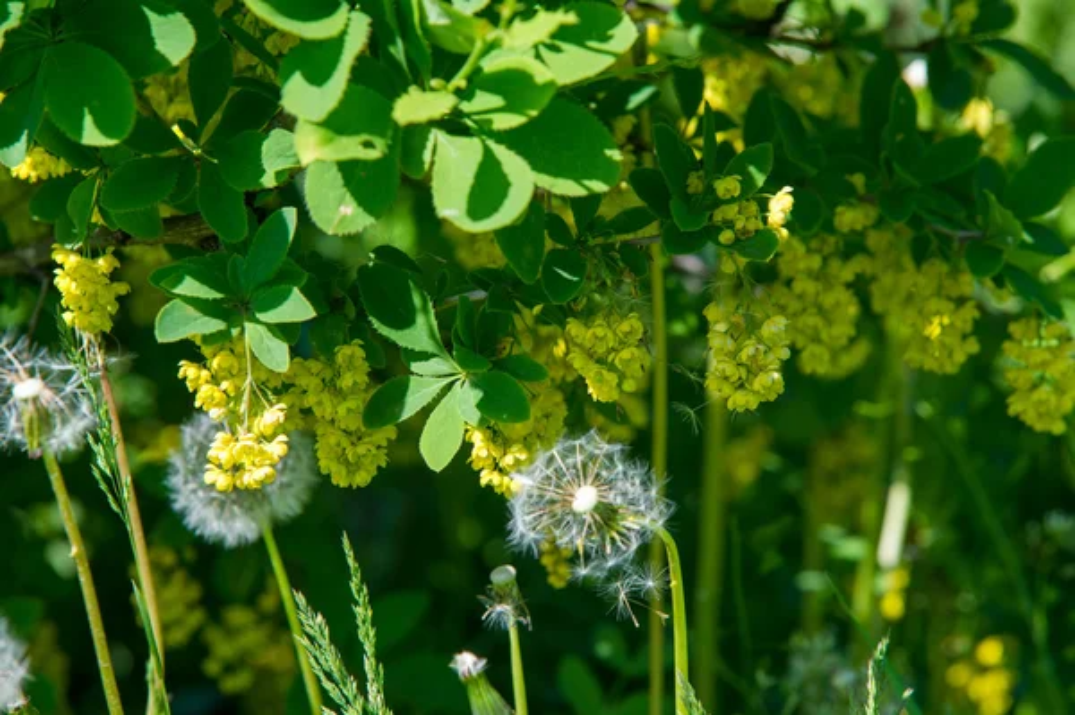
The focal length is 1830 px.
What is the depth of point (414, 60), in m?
0.482
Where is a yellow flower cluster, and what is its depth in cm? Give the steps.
Position in the image: (239, 416)
Edge pixels: (223, 343), (257, 488)
Apparent span = sqrt((257 - 223)^2 + (488 - 343)^2) = 149 px
Physical span ≈ 4.2 cm
Distance from the camera = focal length * physical span / apparent span = 1830 * 4.2 / 149 = 51.6 cm
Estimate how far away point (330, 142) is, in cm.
46.7
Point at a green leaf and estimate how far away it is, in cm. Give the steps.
Position in the image: (567, 149)
Edge pixels: (506, 131), (619, 176)
Apparent span = sqrt((619 - 506)^2 + (176 - 131)^2) = 122 px
Physical span ≈ 3.2 cm
Distance from the camera = focal length * physical span / apparent span = 1830 * 3.2 / 122 = 48.0 cm
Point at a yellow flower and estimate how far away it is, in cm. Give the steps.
Position in the image: (88, 289)
Edge pixels: (70, 249), (104, 332)
Apparent span = sqrt((104 - 70)^2 + (332 - 249)^2) = 90 px
Physical span ≈ 2.5 cm
Distance from the camera = focal length * physical span / apparent span = 1830 * 2.5 / 90 = 50.8 cm
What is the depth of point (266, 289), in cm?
50.9
